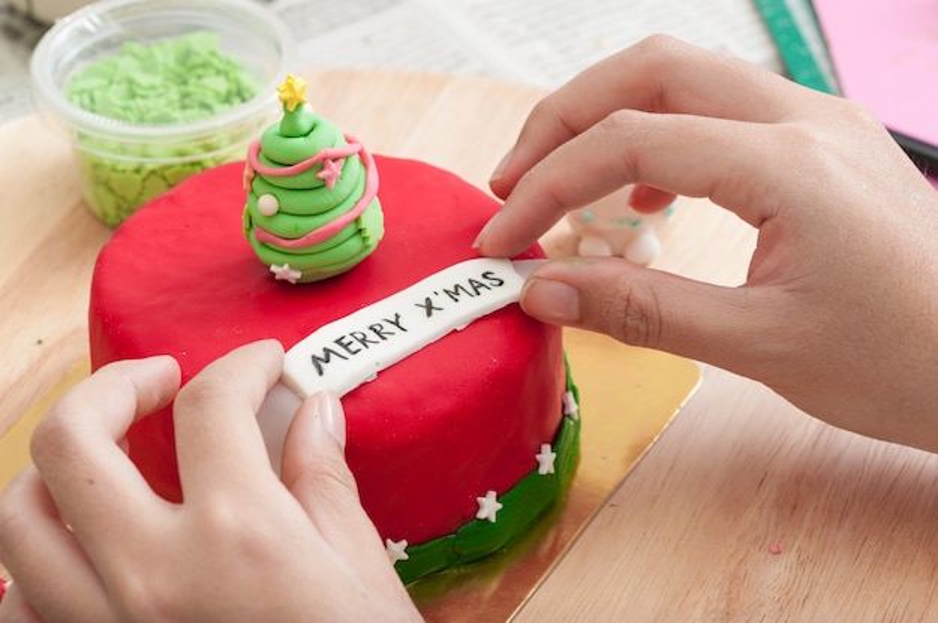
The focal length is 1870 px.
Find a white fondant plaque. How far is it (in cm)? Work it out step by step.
Position in the image: (402, 324)
Opposite edges: (282, 381), (540, 261)
Span in pixels = sqrt((540 - 282)^2 + (381 - 261)^2) = 285 px
Physical span ≈ 8.0 cm
Distance = focal length * physical span / span in pixels = 1870 * 8.0 / 285 = 52.5 cm
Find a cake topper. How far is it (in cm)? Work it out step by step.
Position in the image: (309, 195)
Opposite edges: (291, 75), (322, 279)
Span in pixels = sqrt((322 - 291)^2 + (279 - 75)^2) = 206 px
Physical span ≈ 5.8 cm
Distance = focal length * physical span / span in pixels = 1870 * 5.8 / 206 = 52.7 cm
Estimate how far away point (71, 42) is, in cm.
69.9
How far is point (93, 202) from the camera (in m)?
0.68
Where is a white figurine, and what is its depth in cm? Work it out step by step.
Position in the image: (618, 228)
Opposite edges: (570, 225), (657, 232)
Span in pixels = sqrt((657 - 570)^2 + (232 - 225)^2) = 87 px
Physical span ≈ 3.0 cm
Distance = focal length * physical span / span in pixels = 1870 * 3.0 / 87 = 64.5 cm
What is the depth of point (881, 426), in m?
0.53
